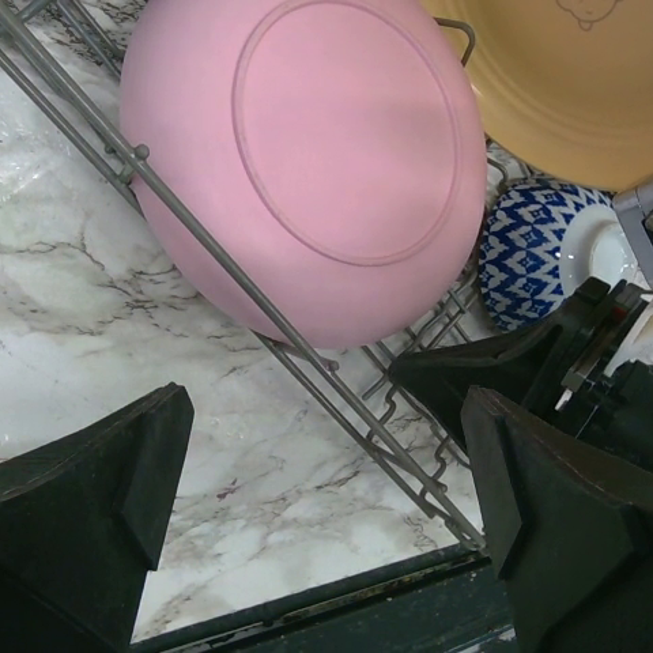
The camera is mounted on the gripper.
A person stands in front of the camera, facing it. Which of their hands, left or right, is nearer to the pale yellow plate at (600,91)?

left

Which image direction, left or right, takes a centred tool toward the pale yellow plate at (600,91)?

right

